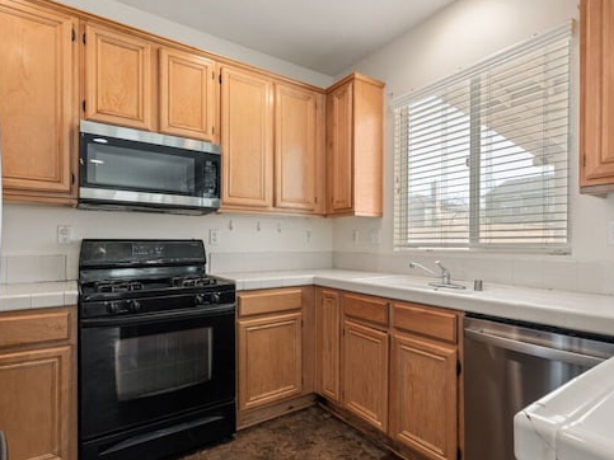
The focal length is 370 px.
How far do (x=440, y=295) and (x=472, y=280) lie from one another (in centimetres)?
67

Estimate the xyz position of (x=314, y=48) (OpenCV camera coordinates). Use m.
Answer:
(0.07, -1.47, 3.10)

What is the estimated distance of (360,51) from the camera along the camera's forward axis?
10.3 ft

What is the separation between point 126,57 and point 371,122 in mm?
1720

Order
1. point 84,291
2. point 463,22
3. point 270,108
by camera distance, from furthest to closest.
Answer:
point 270,108, point 463,22, point 84,291

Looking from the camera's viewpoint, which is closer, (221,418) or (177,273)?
(221,418)

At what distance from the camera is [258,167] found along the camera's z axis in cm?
281

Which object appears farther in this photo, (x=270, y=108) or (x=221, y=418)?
(x=270, y=108)

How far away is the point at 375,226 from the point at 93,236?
2.02m

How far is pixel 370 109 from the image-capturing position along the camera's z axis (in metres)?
2.95

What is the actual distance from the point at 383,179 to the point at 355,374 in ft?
4.99

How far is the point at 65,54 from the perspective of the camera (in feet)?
7.01

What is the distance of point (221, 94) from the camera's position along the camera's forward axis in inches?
104

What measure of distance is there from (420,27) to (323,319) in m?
2.20

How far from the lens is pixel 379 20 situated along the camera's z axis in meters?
2.70

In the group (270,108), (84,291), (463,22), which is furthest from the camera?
(270,108)

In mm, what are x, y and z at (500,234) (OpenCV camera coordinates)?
(1151, 28, 2179)

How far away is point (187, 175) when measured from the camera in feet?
7.96

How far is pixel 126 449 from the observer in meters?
1.87

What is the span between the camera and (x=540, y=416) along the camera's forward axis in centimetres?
49

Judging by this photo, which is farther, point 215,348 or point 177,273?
point 177,273

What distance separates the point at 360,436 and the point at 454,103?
2229 mm

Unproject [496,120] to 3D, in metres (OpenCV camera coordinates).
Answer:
(1.14, -0.66, 2.24)
